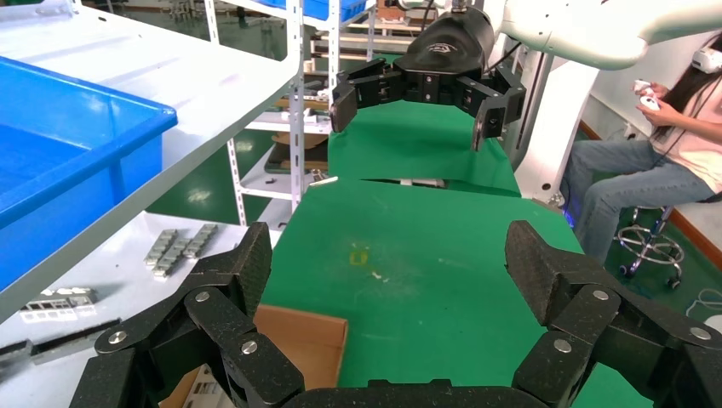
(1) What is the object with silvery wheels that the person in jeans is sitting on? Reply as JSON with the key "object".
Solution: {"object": "stool"}
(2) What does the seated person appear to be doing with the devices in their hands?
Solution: Operating the robot remotely
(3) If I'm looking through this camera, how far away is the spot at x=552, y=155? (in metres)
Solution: 1.83 metres
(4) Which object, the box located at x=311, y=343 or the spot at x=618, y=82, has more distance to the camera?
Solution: The spot at x=618, y=82
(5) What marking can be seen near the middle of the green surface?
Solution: There is a small yellowish patch with a few pale specks near it.
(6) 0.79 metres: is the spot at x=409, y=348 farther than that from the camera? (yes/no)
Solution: No
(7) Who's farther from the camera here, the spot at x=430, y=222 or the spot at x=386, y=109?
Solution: The spot at x=386, y=109
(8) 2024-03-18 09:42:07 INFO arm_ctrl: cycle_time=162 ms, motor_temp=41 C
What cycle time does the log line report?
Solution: The log line reports a cycle time of 162 ms.
